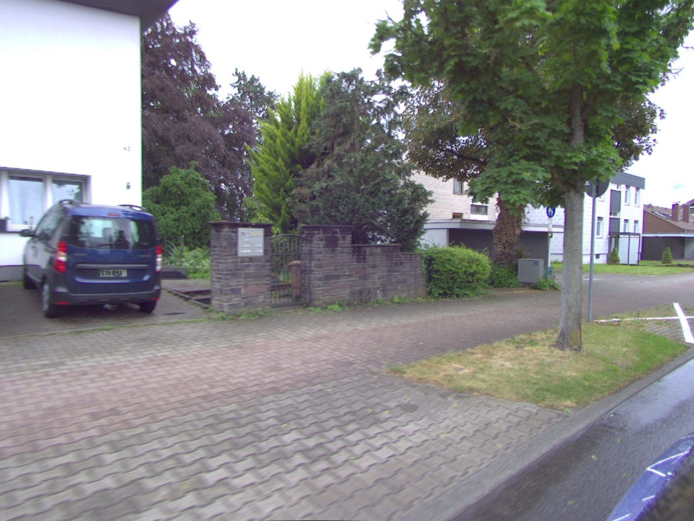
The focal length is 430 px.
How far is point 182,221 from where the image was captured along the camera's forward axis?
15.3 m

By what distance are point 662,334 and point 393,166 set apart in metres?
7.19

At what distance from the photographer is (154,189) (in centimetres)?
1638

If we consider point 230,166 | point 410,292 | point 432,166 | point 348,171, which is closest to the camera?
point 410,292

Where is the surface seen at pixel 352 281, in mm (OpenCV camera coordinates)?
(119, 458, 9711)

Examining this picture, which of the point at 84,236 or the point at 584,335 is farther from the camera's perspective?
the point at 84,236

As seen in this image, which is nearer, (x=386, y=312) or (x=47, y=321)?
(x=47, y=321)

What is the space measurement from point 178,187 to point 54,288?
10.8 m

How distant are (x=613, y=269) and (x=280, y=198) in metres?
22.4

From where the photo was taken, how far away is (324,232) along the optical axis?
9037 mm

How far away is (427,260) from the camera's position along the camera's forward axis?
11.9 m

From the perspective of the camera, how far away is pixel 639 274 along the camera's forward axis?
23902 millimetres

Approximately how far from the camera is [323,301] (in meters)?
9.12

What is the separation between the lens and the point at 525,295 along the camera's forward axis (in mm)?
12995

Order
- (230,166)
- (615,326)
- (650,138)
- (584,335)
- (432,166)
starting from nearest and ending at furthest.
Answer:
(584,335)
(615,326)
(650,138)
(432,166)
(230,166)

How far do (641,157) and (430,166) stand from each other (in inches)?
302

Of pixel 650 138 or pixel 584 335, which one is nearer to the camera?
pixel 584 335

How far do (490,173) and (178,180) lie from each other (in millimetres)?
13279

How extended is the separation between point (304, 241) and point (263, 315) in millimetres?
1949

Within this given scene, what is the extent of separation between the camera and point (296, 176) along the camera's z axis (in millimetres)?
14009

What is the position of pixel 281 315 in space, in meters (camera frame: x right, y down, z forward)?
(-1.21, 0.97, 7.82)

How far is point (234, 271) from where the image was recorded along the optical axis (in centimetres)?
756

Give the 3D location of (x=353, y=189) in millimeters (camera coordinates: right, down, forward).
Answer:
(146, -1770, 11288)
